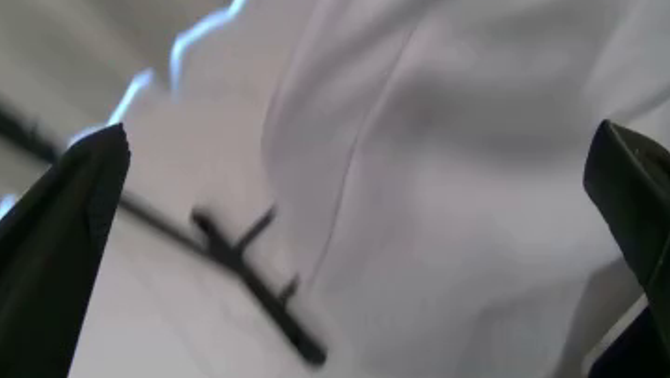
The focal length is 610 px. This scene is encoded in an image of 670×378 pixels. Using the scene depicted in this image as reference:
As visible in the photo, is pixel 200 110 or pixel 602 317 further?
pixel 200 110

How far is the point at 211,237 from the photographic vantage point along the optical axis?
1.198 meters

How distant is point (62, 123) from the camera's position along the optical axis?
1355 mm

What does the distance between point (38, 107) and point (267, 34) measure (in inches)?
21.03

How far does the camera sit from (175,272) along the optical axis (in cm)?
121.8

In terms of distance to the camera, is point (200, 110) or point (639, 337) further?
point (200, 110)

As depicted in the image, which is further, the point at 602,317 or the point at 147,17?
the point at 147,17

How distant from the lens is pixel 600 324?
73.8 cm

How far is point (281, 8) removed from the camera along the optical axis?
1.415 metres

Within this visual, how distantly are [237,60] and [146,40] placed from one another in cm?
21.2

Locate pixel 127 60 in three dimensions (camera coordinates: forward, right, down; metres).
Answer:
(1.362, -0.477, -0.295)

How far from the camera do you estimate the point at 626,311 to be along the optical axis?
737 millimetres

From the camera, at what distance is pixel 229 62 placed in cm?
139.7

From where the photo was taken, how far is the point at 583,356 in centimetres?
72.8

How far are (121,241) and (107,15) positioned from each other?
1.577ft

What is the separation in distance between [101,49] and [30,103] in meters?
0.191

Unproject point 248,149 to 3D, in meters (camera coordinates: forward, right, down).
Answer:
(1.285, -0.185, -0.084)

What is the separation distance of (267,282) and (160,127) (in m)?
0.480

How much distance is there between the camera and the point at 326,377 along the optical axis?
41.24 inches

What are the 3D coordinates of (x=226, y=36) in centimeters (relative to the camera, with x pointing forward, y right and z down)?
(143.1, -26.2, -36.6)

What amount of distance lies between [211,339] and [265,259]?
0.584 ft
